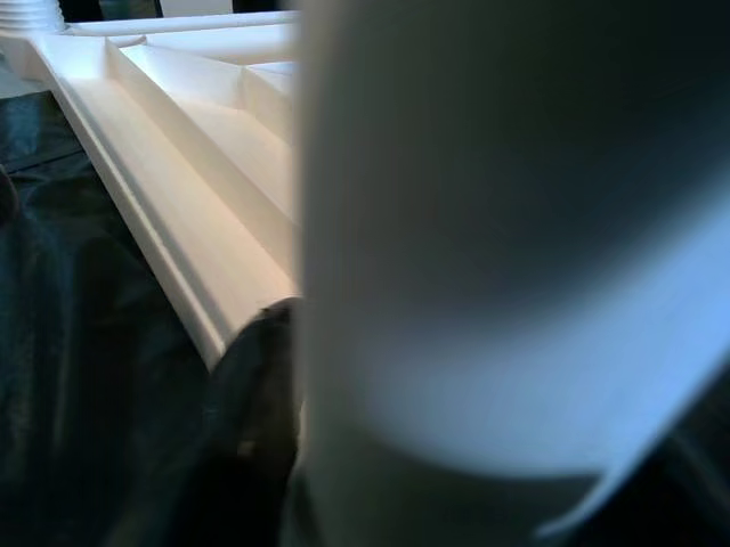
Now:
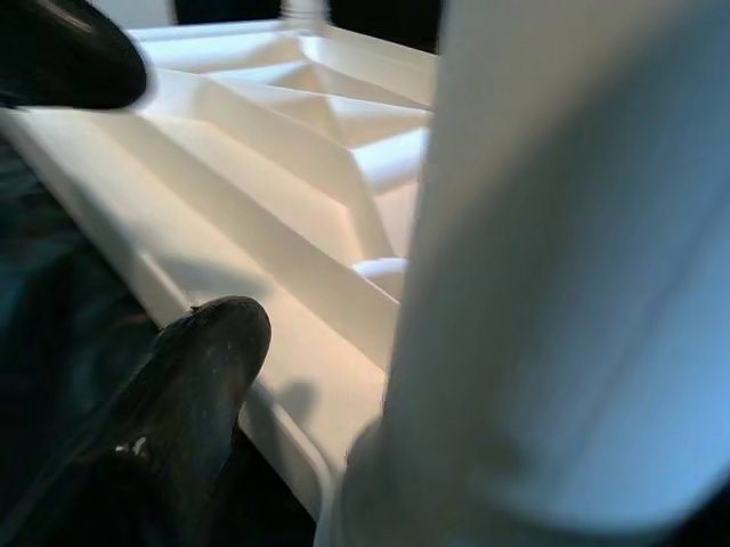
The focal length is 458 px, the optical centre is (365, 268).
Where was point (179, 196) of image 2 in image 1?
[201, 195]
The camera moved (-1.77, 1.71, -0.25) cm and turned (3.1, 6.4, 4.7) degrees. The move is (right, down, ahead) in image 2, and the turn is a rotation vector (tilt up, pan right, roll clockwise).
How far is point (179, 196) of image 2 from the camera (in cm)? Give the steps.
Match in image 1: (201, 195)
Lens distortion: small
Corrected for the turn = (201, 195) rotated by (-3.1, -6.4, -4.7) degrees = (137, 234)
Parallax in x = 137 - 179 = -42 px
Pixels from centre = 137 - 365 = -228 px
Depth = (focal length * move right - pixels from centre * move ahead) / parallax = (458 * (-1.77) - (-228) * (-0.25)) / (-42) = (-810.66 - 57) / (-42) = -867.66 / (-42) = 20.7 cm
